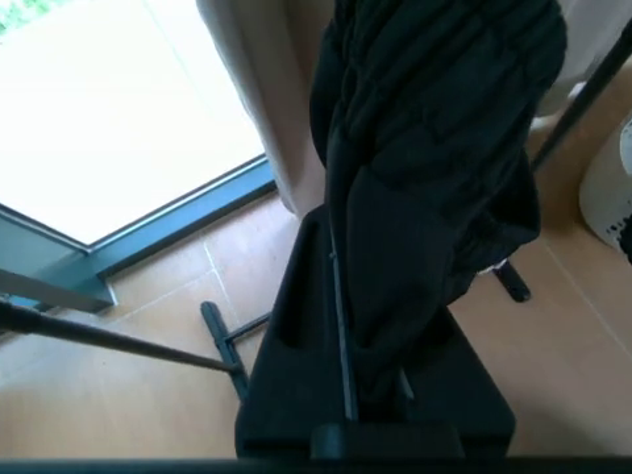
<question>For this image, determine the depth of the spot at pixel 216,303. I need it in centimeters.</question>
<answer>122.1 cm</answer>
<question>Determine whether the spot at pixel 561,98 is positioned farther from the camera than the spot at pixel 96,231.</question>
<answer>No</answer>
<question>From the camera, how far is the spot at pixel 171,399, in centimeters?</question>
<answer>114.5 cm</answer>
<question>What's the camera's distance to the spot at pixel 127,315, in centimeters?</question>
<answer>123.5 cm</answer>
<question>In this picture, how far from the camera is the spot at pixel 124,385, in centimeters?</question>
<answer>117.2 cm</answer>
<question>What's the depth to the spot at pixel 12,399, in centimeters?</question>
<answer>119.0 cm</answer>
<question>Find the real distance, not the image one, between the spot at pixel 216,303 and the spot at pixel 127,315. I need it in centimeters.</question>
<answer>26.7 cm</answer>
